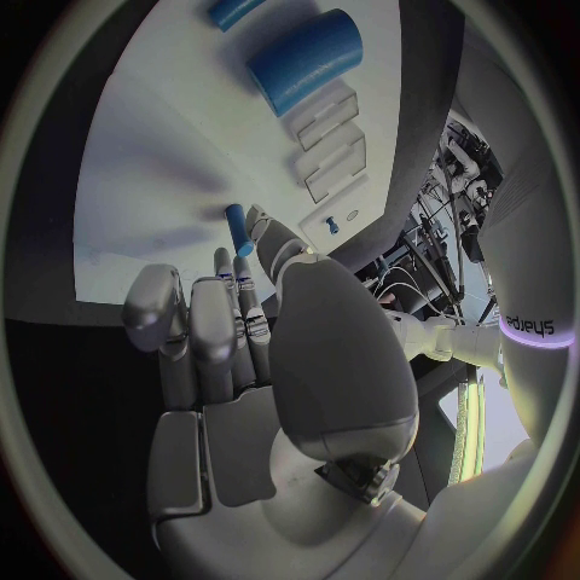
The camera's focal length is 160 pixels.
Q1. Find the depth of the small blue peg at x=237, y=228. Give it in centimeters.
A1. Maybe 12.9 centimeters.

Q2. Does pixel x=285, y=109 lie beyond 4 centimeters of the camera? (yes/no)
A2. Yes.

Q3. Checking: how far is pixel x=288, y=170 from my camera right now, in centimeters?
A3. Looks like 14.0 centimeters.

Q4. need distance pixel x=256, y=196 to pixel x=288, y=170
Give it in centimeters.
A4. 3.6 centimeters or so.

